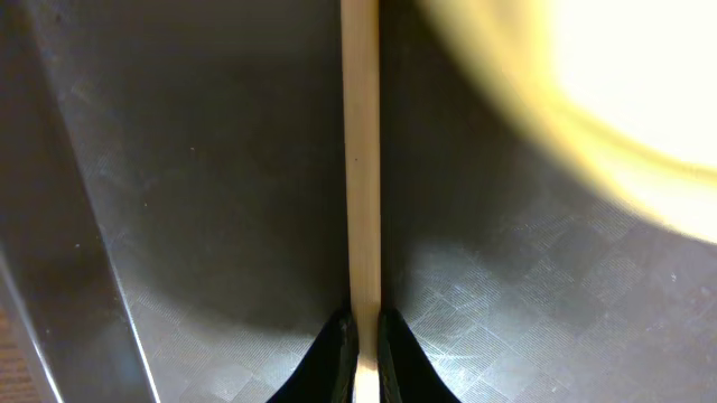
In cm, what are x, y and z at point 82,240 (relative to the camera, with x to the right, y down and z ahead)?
(-6.9, 0.9, 8.9)

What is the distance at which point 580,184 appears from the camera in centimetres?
8.8

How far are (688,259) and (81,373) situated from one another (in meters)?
0.160

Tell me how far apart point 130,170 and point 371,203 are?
0.192 ft

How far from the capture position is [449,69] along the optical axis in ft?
0.262

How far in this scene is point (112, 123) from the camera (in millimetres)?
84

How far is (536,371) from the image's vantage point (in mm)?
102

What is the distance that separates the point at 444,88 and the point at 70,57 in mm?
83

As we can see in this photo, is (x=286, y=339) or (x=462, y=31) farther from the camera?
(x=286, y=339)

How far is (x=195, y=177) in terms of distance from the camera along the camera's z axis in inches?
3.43

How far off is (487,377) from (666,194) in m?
0.066

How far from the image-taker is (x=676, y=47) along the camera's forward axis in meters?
0.079

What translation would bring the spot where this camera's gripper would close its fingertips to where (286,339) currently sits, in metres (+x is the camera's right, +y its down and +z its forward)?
(-0.020, 0.004, 0.004)

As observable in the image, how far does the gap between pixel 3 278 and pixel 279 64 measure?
0.079m

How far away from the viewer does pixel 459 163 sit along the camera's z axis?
8.6cm

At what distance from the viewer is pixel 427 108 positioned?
3.23 inches

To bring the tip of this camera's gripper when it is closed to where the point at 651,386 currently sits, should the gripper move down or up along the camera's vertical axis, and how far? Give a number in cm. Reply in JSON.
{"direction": "down", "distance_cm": 1.9}

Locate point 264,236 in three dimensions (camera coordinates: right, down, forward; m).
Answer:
(-0.024, 0.009, 0.091)

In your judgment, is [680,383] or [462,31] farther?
[680,383]

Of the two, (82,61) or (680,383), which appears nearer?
(82,61)

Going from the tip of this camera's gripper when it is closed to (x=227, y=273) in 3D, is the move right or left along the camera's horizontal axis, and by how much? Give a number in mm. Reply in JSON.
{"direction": "left", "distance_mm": 34}

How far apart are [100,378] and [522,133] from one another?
125 millimetres

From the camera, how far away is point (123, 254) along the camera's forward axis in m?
0.092

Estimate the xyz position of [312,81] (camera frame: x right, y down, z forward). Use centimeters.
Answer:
(-1.1, -2.7, 8.1)

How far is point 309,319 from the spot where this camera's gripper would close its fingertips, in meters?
0.013
